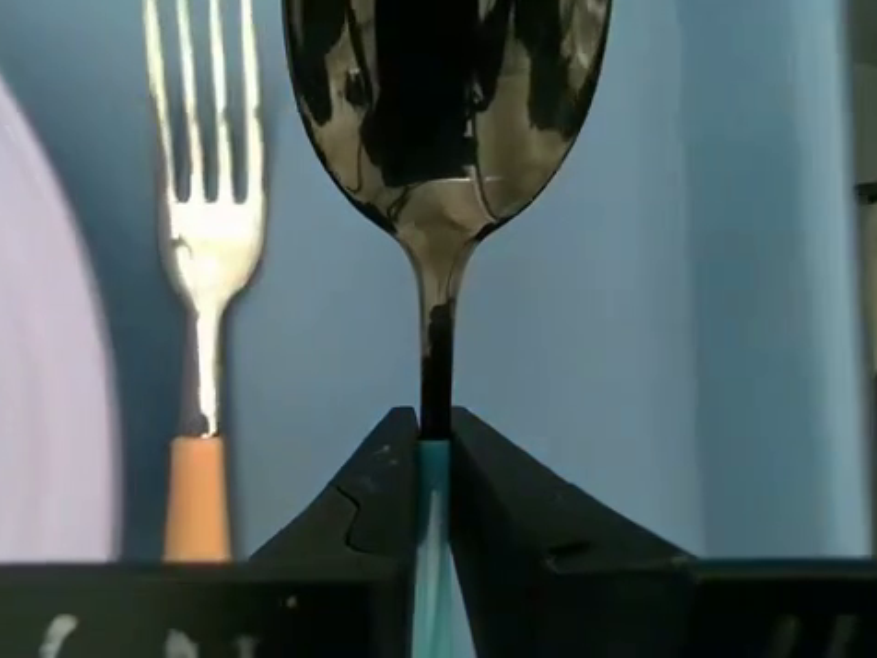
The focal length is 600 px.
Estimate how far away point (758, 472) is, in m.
0.13
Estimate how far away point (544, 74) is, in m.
0.08
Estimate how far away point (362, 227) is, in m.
0.14
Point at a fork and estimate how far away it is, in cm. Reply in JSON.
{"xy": [212, 227], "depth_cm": 13.2}
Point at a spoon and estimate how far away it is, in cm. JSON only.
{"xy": [446, 80], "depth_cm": 8.2}
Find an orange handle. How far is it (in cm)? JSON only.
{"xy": [196, 518], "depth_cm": 11.8}
